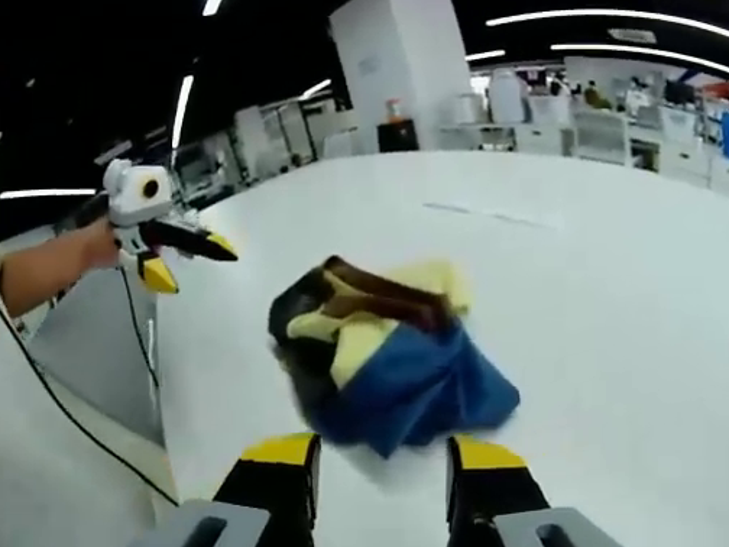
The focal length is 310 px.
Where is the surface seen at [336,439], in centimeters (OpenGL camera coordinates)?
(-2.3, -13.1, -21.8)

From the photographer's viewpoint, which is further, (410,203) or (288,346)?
(410,203)

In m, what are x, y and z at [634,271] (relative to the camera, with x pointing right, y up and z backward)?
(0.445, 0.013, -0.362)

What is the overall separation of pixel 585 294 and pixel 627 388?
163 millimetres

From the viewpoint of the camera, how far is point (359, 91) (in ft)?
10.455

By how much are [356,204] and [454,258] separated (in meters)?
0.351

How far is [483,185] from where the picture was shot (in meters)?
0.805

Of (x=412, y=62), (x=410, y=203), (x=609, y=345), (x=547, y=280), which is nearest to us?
(x=609, y=345)

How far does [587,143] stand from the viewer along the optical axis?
5.289 feet

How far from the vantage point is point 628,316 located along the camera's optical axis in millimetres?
282

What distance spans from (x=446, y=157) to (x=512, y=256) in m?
0.956

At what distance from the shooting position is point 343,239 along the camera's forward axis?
554 millimetres

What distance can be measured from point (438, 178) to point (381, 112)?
263.0 cm

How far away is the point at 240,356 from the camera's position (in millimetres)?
314

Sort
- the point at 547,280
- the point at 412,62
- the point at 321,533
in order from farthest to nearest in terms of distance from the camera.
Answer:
the point at 412,62, the point at 547,280, the point at 321,533

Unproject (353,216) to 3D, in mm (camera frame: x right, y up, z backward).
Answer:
(-24, 125, -662)

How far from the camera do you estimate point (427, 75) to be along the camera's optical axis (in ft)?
8.630

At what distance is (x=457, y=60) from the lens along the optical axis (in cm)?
274.8

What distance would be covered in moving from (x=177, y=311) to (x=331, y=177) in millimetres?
798

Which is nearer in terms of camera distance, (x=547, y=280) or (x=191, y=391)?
(x=191, y=391)

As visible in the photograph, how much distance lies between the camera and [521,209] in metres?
0.621

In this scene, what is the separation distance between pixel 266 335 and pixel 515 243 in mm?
415

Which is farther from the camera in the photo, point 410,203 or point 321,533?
point 410,203
